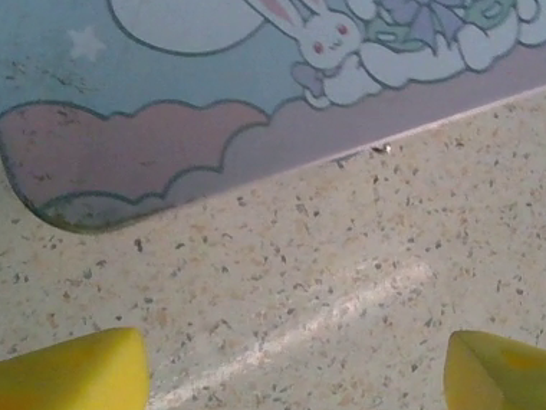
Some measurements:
Input: In this image, which is closer: the spot at pixel (489, 79) or the spot at pixel (105, 156)?
[A] the spot at pixel (489, 79)
[B] the spot at pixel (105, 156)
Output: [B]
Input: Looking at this photo, what's the depth of the spot at pixel (2, 331)?
[A] 0.167 m
[B] 0.353 m
[C] 0.748 m
[D] 1.585 m
Output: [A]
Input: Find the depth of the spot at pixel (285, 269).
[A] 0.195 m
[B] 0.332 m
Output: [A]
Input: Need to know the nearer one: the spot at pixel (15, 294) or the spot at pixel (262, 345).
[A] the spot at pixel (15, 294)
[B] the spot at pixel (262, 345)
Output: [A]
Input: I'd like the distance from the camera to the spot at pixel (131, 52).
[A] 0.060 m
[B] 0.097 m
Output: [B]
Input: How far does the spot at pixel (131, 52) sit from the spot at pixel (105, 156)?
[A] 0.045 m
[B] 0.019 m
[C] 0.029 m
[D] 0.071 m
Output: [B]
